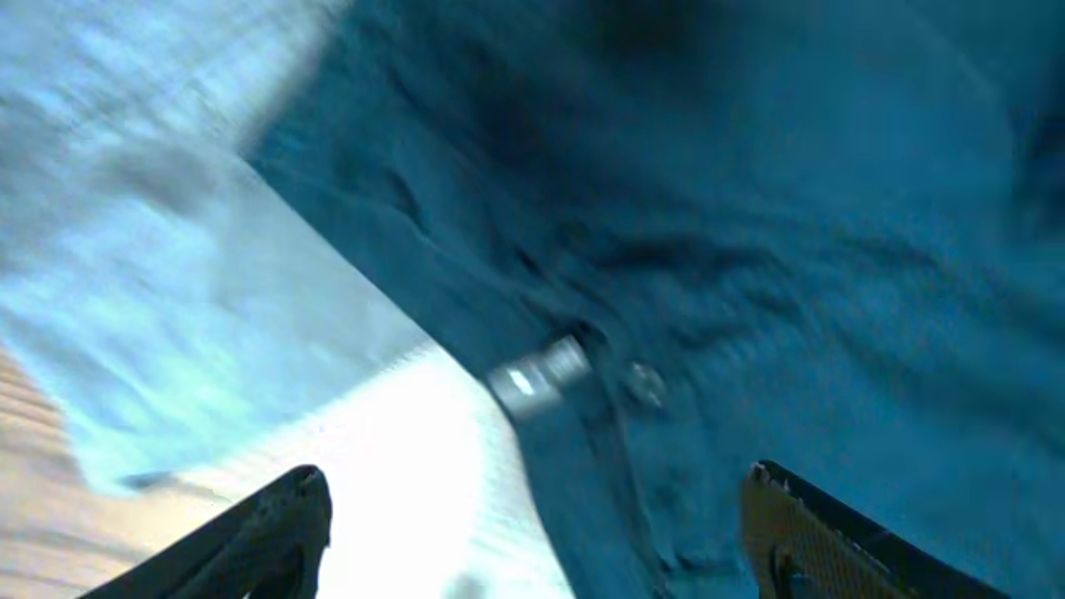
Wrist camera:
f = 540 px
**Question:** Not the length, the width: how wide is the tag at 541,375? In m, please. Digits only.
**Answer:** 0.030

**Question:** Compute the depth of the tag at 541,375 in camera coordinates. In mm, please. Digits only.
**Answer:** 288

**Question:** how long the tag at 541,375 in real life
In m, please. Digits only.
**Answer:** 0.051

